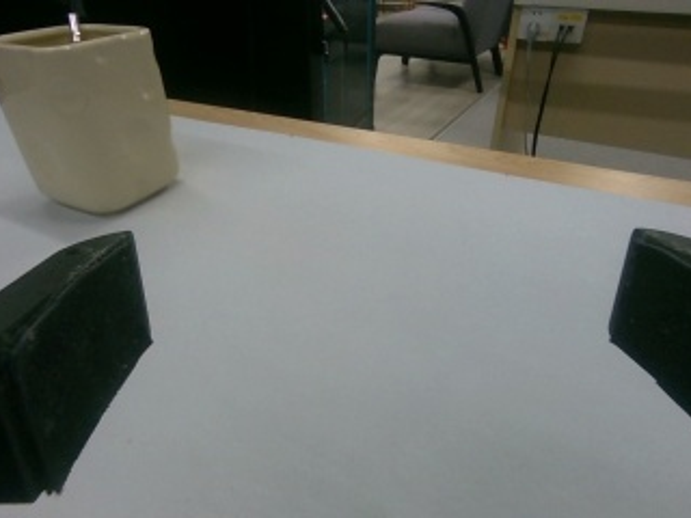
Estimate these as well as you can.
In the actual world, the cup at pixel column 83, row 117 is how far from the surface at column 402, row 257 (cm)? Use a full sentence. A string stretched from the cup at pixel column 83, row 117 to the surface at column 402, row 257 would measure 20.8 cm.
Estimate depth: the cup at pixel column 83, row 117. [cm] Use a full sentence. The distance between the camera and the cup at pixel column 83, row 117 comes out to 27.9 cm.
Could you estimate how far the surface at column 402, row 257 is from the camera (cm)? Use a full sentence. The distance from the camera to the surface at column 402, row 257 is 27.1 cm.
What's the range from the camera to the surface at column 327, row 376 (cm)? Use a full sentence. The range from the camera to the surface at column 327, row 376 is 19.8 cm.
